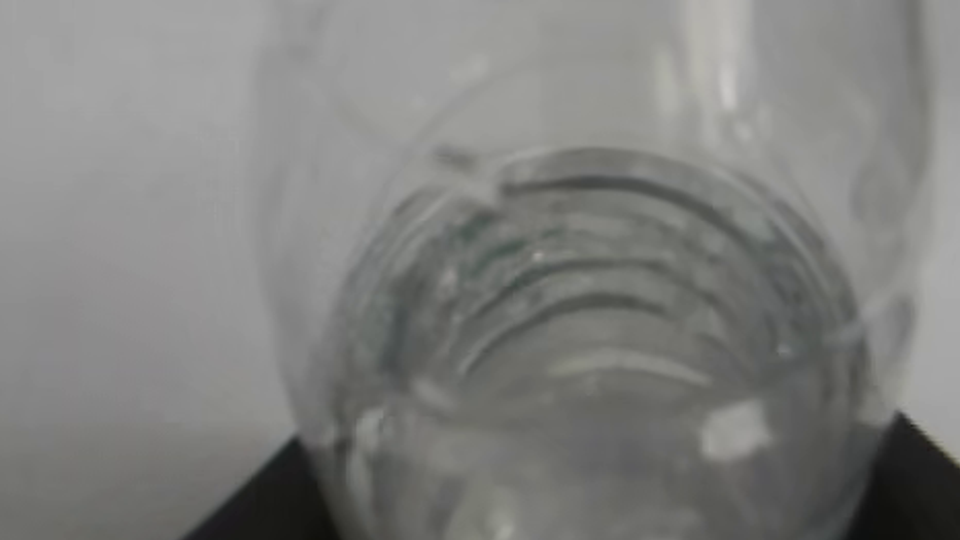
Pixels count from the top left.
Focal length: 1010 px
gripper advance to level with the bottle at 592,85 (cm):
15.9
